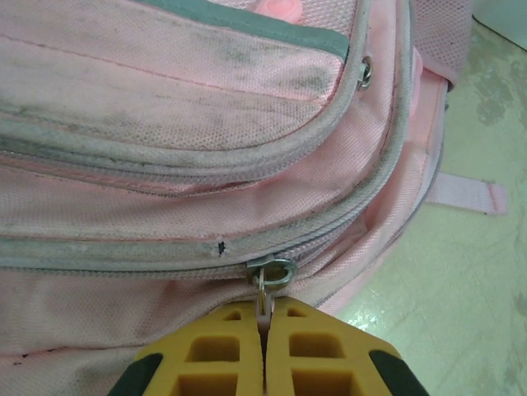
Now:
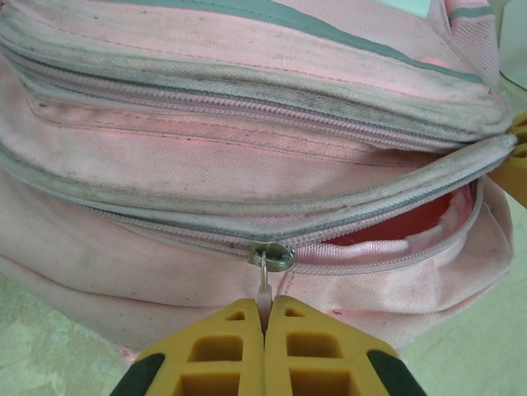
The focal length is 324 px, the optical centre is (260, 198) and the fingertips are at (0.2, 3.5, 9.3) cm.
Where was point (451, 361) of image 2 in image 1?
[419, 339]
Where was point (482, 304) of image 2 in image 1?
[453, 272]
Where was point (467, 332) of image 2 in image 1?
[436, 304]
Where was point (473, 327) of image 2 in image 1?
[442, 299]
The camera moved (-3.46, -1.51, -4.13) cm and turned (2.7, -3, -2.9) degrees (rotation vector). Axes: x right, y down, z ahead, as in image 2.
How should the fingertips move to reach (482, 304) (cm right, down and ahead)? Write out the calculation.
In image 1: (453, 272)
Lens distortion: small
Corrected for the turn = (453, 272) rotated by (-2.7, 3, 2.9) degrees = (475, 302)
Shift in x = 475 - 482 = -7 px, too small to triangulate
Depth: about 26.1 cm
Right of the camera: about 18.2 cm
Down from the camera: about 8.6 cm
From the fingertips = (right, down, depth) - fingertips = (18.2, 8.6, 26.1) - (0.2, 3.5, 9.3) = (18.0, 5.1, 16.8) cm
Is that point where the fingertips would close? no
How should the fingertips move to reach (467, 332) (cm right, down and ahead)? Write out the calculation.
In image 1: (436, 304)
Lens distortion: small, but the point shifts too little to triangulate reliably
Depth: about 25.0 cm
Right of the camera: about 16.2 cm
Down from the camera: about 10.5 cm
From the fingertips = (right, down, depth) - fingertips = (16.2, 10.5, 25.0) - (0.2, 3.5, 9.3) = (16.0, 7.0, 15.7) cm
Is that point where the fingertips would close? no
